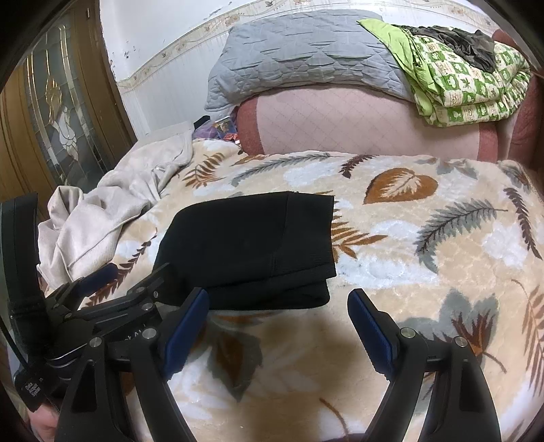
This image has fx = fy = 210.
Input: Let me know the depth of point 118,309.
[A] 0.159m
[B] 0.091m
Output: [B] 0.091m
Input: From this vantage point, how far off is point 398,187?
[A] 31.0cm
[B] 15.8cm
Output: [A] 31.0cm
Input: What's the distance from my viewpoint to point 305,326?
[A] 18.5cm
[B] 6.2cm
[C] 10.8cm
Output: [A] 18.5cm
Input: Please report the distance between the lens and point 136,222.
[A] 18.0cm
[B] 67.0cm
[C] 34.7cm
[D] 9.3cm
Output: [C] 34.7cm
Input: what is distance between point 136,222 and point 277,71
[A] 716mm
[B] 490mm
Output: [B] 490mm
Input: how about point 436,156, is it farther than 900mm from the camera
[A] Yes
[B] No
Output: [B] No
